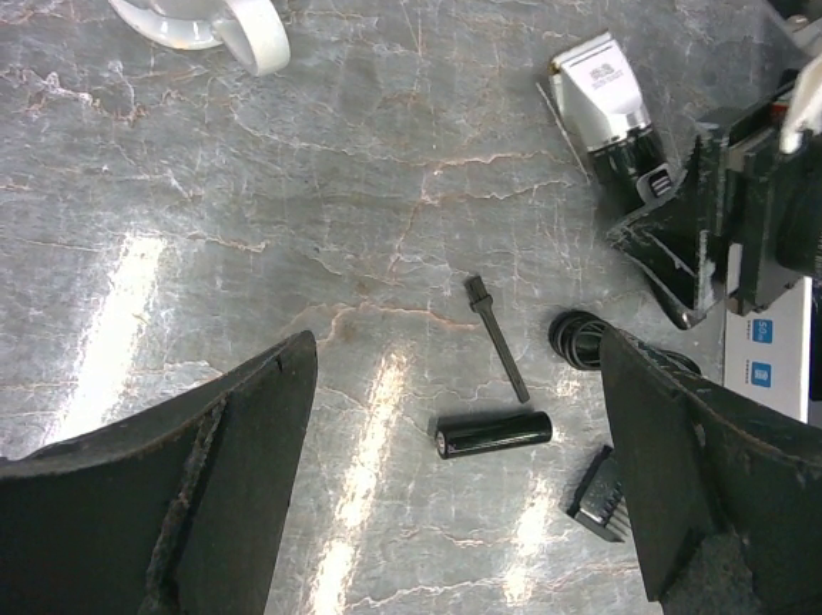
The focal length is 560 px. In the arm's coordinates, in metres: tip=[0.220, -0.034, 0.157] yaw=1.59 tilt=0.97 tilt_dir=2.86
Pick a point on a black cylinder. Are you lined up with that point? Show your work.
Black cylinder: pixel (486, 436)
Where the gripper would land if lowered straight down: (344, 319)
Error right in the image ≈ 0.076 m
Error up in the image ≈ -0.065 m
Image right, in the arm's axes = (cos(yaw), sin(yaw)) = (cos(1.59), sin(1.59)) = (-0.019, 1.000)
Image up, in the arm's axes = (-sin(yaw), cos(yaw)) = (-1.000, -0.019)
Move = error right * image right + error up * image up = 0.076 * (-0.019, 1.000) + (-0.065) * (-1.000, -0.019) = (0.064, 0.077) m
Target = tip + move = (0.220, -0.034) + (0.064, 0.077) = (0.284, 0.043) m
Length of the move = sqrt(0.064^2 + 0.077^2) = 0.100 m
Lined up (within 0.02 m)? 0.100 >= 0.02, so no
